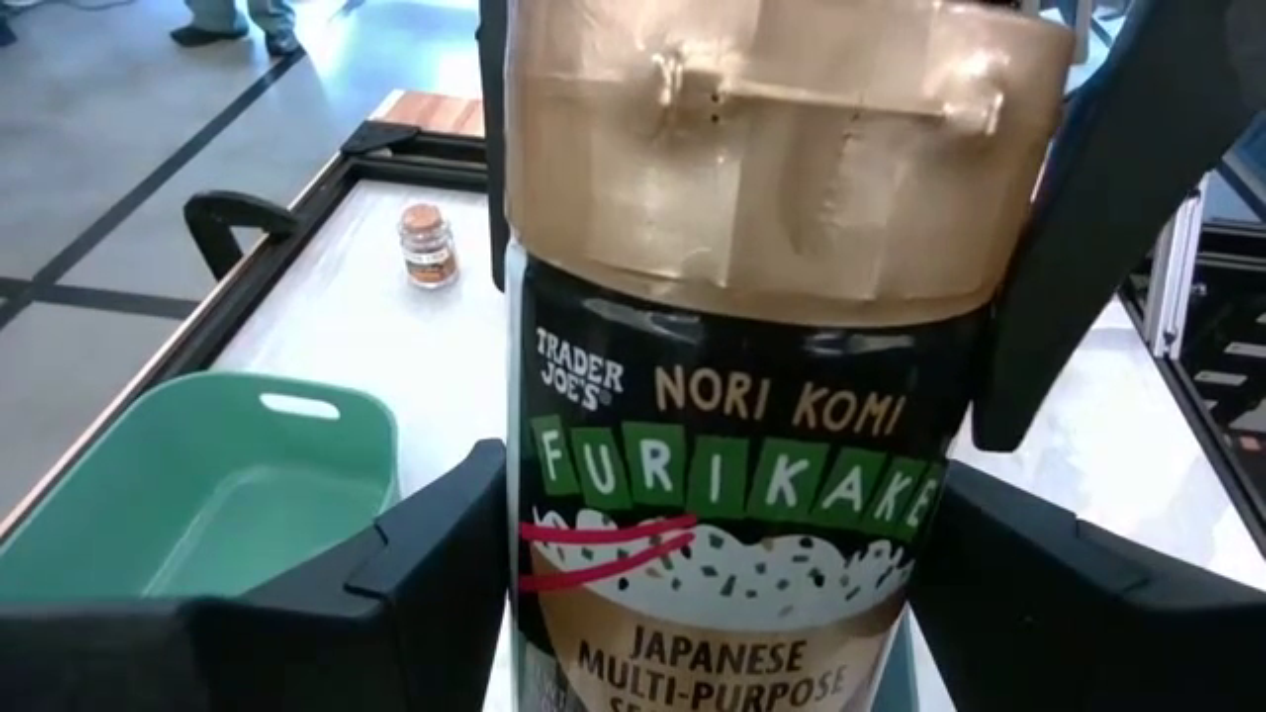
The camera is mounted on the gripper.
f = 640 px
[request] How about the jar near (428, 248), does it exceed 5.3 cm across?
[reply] no
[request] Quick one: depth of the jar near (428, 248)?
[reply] 50 cm
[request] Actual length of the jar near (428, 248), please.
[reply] 7 cm
